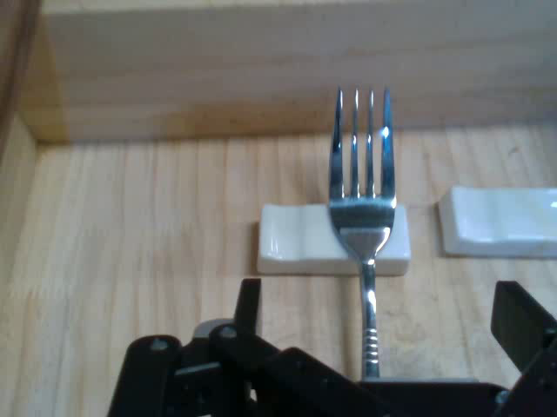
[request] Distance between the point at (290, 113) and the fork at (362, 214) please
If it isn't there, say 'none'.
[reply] About 2.9 inches apart.
